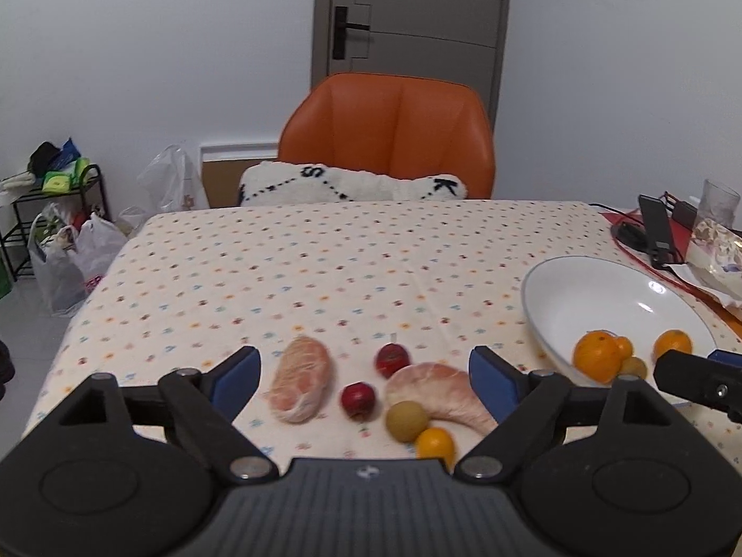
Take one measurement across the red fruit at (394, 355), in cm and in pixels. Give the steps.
Actual size ≈ 2.5 cm
Endpoints: (376, 368), (405, 349)
Size in the image = √((405 − 376)² + (368 − 349)²) = 35 px
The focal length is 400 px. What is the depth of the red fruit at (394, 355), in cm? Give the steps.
Depth = focal length × actual size / size in the image = 400 × 2.5 / 35 = 28.6 cm
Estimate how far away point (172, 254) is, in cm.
40.5
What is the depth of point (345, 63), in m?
1.531
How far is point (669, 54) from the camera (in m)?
0.746
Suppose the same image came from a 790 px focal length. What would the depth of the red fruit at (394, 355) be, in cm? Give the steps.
Depth = focal length × actual size / size in the image = 790 × 2.5 / 35 = 56.4 cm
